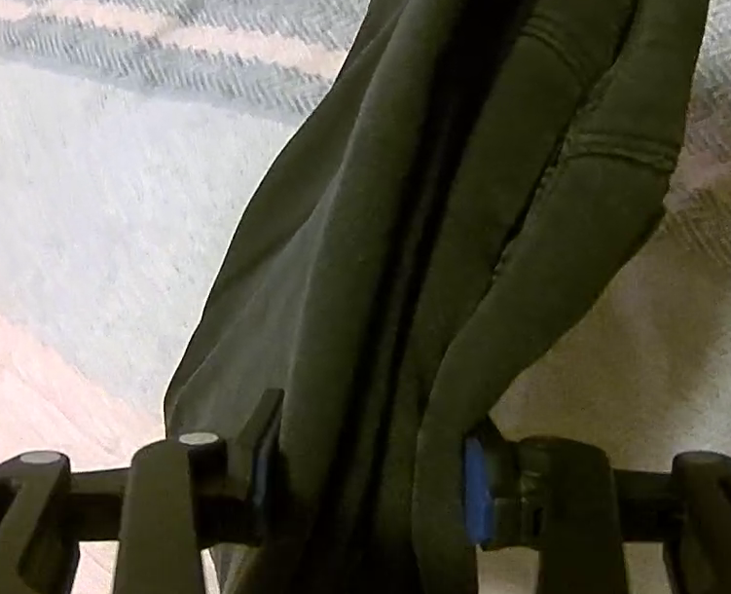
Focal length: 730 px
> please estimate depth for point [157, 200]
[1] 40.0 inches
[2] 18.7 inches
[2] 18.7 inches
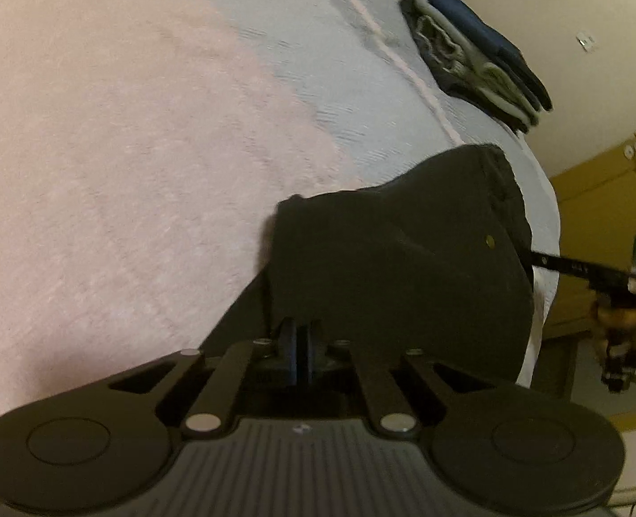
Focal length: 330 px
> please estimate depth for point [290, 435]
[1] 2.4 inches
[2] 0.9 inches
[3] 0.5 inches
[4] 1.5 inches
[1] 2.4 inches
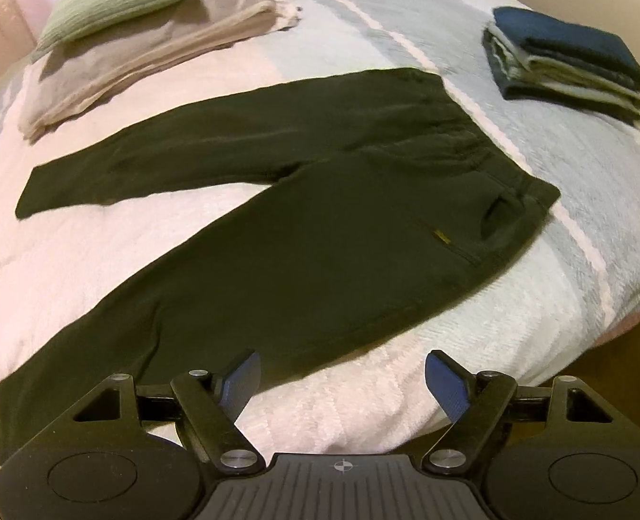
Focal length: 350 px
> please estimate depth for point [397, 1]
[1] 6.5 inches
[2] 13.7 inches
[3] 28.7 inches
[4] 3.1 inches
[3] 28.7 inches
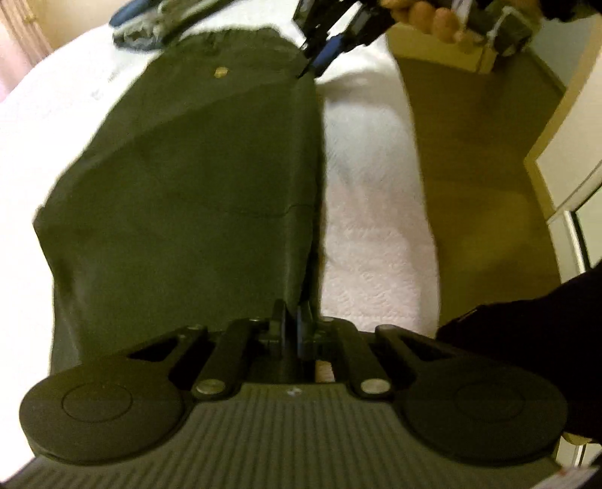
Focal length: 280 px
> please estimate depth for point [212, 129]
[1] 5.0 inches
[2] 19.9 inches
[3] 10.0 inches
[3] 10.0 inches
